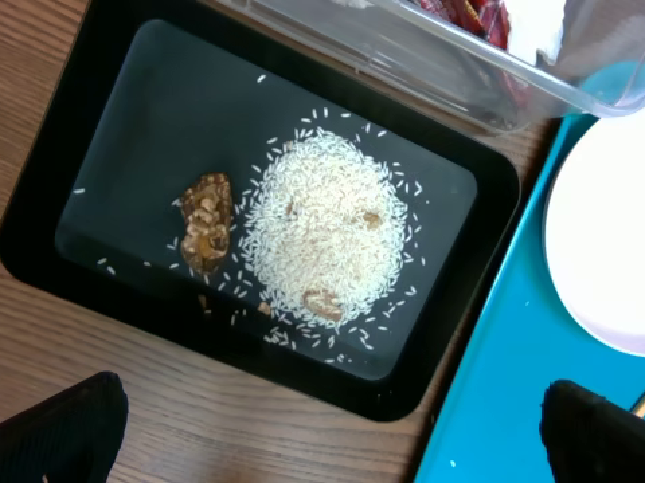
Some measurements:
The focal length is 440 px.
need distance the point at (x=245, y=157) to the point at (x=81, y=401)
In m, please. 0.223 m.
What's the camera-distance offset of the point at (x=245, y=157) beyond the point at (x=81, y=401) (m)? 0.206 m.
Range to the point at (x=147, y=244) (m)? 0.291 m.
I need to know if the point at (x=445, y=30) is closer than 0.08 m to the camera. No.
